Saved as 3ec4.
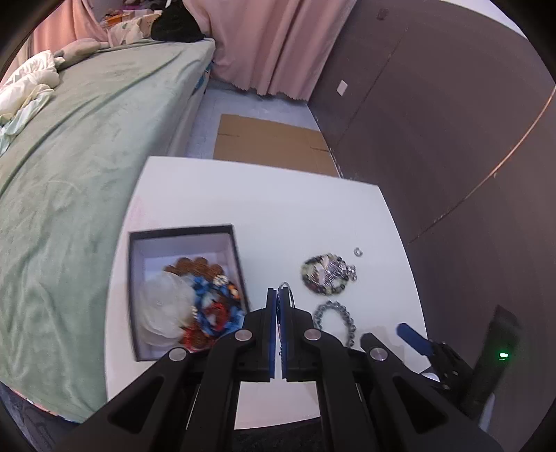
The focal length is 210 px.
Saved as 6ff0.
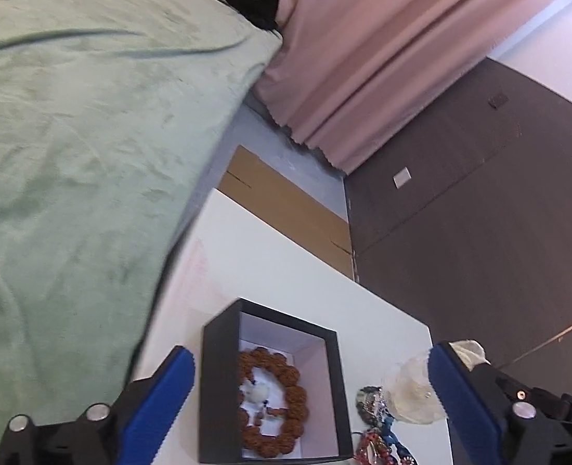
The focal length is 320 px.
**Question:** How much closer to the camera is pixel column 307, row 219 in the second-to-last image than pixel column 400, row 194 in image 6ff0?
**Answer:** 110.6 centimetres

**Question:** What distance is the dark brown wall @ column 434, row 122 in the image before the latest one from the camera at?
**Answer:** 52.8 centimetres

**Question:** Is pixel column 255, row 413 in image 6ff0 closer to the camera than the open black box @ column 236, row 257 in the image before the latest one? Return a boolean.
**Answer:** False

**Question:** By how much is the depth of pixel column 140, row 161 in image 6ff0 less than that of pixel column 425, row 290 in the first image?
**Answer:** 27.4 centimetres

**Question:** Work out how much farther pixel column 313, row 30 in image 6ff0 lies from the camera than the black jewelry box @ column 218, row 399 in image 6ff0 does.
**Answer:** 118.3 centimetres

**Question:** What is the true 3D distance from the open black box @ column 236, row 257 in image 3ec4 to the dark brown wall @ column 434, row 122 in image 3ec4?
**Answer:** 81.6 centimetres

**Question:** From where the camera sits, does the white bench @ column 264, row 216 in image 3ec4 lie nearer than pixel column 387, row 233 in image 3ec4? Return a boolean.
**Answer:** True

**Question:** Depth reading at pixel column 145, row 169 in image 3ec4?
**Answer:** 27.2 centimetres

